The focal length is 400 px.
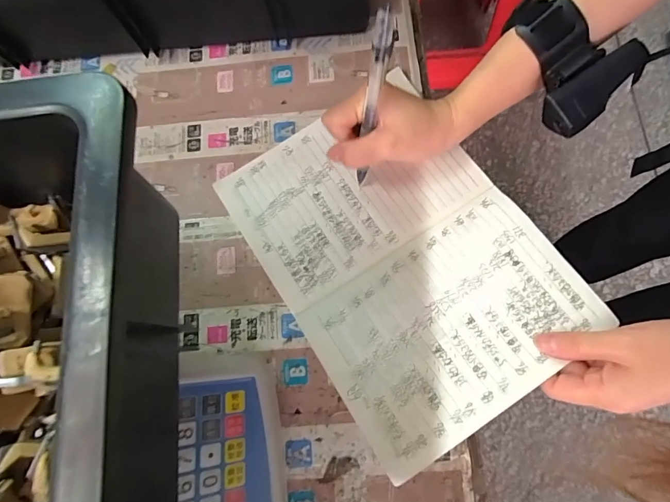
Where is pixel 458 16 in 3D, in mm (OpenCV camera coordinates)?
(407, -770, 1324)

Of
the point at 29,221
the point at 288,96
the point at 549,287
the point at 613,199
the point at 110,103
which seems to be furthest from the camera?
the point at 613,199

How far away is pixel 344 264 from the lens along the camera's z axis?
328mm

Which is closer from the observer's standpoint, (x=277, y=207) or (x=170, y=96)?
(x=277, y=207)

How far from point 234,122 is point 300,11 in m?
0.118

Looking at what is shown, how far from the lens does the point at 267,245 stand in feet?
1.105

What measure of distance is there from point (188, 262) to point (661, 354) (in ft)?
1.113

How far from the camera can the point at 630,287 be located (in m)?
1.074

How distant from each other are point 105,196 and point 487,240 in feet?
0.869

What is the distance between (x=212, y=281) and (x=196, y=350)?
2.25 inches

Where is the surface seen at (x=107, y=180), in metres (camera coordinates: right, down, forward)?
(-0.081, -0.025, 0.146)

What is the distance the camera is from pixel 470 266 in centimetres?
31.2

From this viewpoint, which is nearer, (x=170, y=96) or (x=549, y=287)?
(x=549, y=287)

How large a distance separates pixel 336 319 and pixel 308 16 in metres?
0.280

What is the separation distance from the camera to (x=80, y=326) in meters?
0.127

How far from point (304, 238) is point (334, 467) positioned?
0.177 metres

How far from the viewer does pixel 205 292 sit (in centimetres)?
34.0

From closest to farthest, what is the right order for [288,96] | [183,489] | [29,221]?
[29,221] < [183,489] < [288,96]

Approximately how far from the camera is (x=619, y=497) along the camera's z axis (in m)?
0.976

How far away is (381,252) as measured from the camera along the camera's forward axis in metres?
0.328

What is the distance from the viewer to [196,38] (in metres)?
0.388

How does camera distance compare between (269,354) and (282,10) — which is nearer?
(269,354)

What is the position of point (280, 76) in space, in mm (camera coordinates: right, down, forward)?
(-52, -165, 386)
